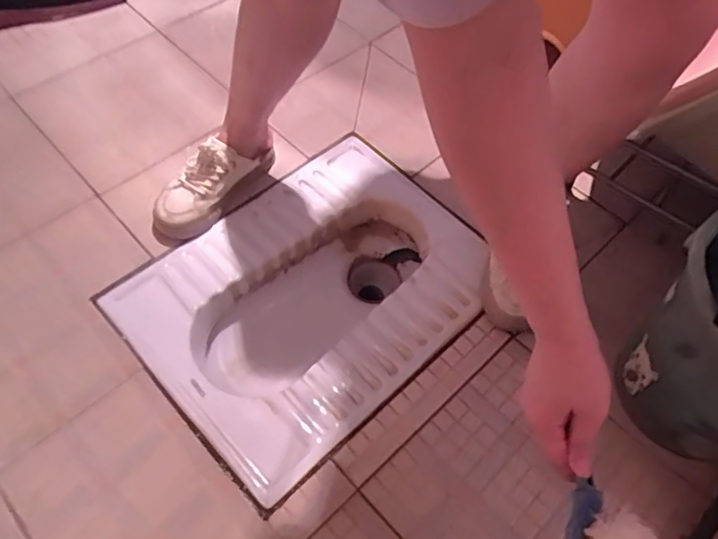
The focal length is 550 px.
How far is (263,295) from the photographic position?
88.6 cm

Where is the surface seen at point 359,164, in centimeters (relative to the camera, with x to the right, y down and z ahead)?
(0.1, -17.7, 93.1)

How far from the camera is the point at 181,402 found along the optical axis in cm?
70.5

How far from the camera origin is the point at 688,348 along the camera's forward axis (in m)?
0.55

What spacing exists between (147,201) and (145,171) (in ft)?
0.20

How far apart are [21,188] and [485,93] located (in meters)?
1.31

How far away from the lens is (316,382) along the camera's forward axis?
73.1 centimetres

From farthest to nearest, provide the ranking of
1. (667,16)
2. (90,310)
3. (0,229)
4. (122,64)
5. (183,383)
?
(0,229) > (122,64) > (90,310) > (183,383) > (667,16)

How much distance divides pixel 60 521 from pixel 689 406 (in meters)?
0.71

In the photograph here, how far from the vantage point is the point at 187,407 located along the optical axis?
2.299 feet

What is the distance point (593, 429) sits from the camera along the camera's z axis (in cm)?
42.3

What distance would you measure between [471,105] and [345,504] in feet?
1.62

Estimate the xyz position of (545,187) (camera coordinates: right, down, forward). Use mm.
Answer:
(125, -55, 370)

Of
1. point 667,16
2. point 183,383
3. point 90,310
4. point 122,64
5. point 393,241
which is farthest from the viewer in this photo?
point 122,64

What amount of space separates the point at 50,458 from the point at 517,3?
2.249 feet

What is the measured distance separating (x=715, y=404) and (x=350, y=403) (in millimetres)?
403

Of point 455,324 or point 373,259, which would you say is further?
point 373,259

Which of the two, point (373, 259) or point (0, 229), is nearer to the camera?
point (373, 259)

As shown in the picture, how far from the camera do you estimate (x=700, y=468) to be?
0.68m

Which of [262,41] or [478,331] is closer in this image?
[262,41]

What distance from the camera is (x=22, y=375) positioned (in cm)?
72.7

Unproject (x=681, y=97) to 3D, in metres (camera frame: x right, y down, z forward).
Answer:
(0.346, -0.184, 0.594)

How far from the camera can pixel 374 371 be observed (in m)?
0.74
